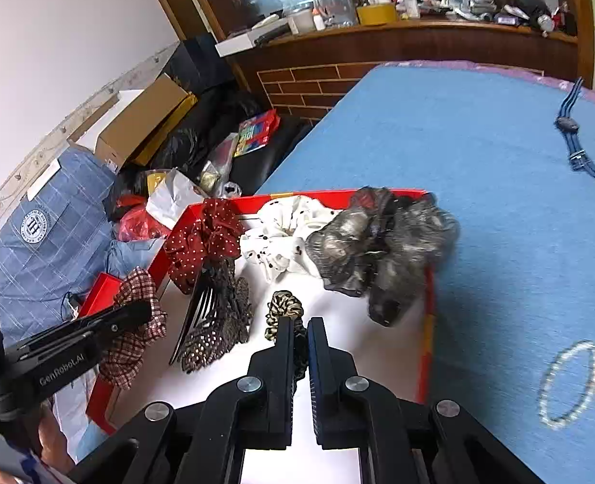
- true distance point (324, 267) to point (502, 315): 142 millimeters
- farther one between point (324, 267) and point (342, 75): point (342, 75)
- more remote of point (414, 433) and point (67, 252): point (67, 252)
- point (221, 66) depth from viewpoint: 1061 millimeters
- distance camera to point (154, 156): 890 millimeters
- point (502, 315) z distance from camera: 176 millimeters
